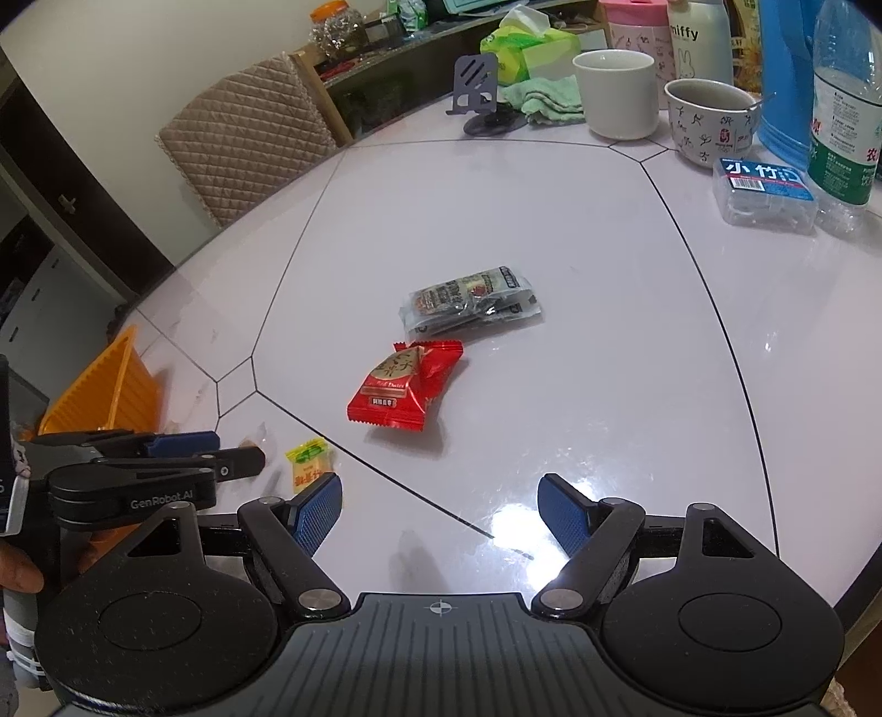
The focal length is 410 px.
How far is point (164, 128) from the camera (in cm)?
78.6
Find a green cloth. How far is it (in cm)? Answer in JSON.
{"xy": [546, 100], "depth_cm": 37.6}
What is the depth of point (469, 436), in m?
0.235
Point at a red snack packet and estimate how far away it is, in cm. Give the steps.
Location: (396, 391)
Edge pixels: (377, 366), (435, 397)
Size in pixels = √((435 - 377)² + (397 - 366)²) = 66 px
Physical size ≈ 3.9 cm
Distance from the camera = focal length · physical size / size in pixels = 410 · 3.9 / 66 = 24.2 cm
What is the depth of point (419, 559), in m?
0.206
